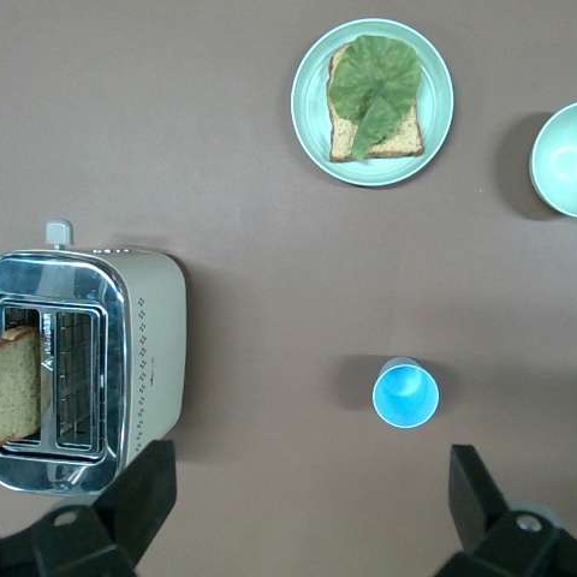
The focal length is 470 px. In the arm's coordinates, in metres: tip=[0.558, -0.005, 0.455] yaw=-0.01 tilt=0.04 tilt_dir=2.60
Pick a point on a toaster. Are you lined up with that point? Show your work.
Toaster: pixel (105, 307)
Going straight down, the gripper lands at: (346, 316)
Error right in the picture ≈ -0.230 m
Error up in the picture ≈ 0.032 m
Picture right, in the arm's axes = (cos(yaw), sin(yaw)) = (cos(-0.01), sin(-0.01)) = (1.000, -0.010)
Picture up, in the arm's axes = (-sin(yaw), cos(yaw)) = (0.010, 1.000)
Move = error right × picture right + error up × picture up = -0.230 × (1.000, -0.010) + 0.032 × (0.010, 1.000) = (-0.230, 0.034) m
New position = tip + move = (0.558, -0.005) + (-0.230, 0.034) = (0.328, 0.029) m
Distance to move = √((-0.230)² + 0.034²) = 0.232 m
Lined up (within 0.02 m)? 0.232 ≥ 0.02, so no
